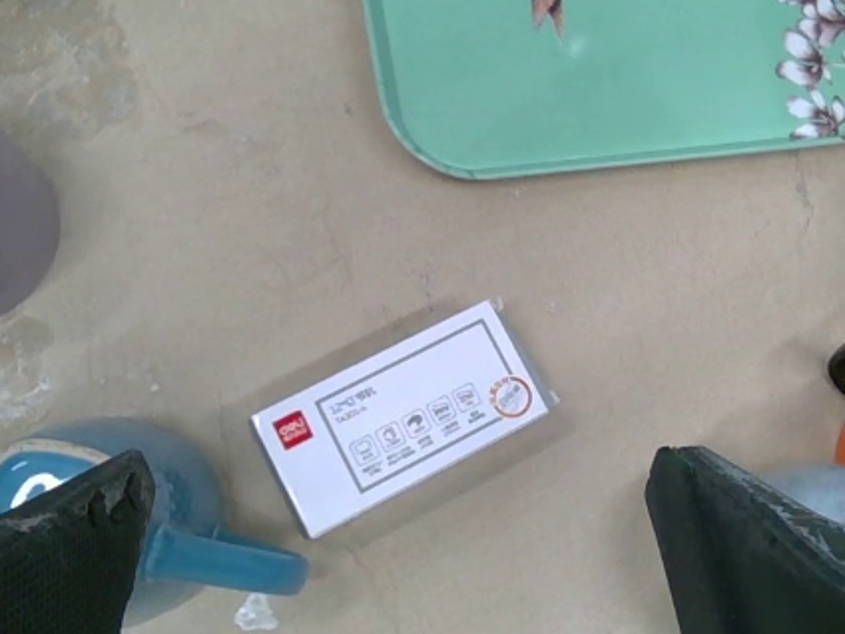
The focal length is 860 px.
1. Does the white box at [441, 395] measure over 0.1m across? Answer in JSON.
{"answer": false}
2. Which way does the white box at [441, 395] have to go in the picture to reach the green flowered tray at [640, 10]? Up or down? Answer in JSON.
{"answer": "up"}
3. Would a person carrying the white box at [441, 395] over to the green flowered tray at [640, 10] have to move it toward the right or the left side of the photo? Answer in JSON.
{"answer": "right"}
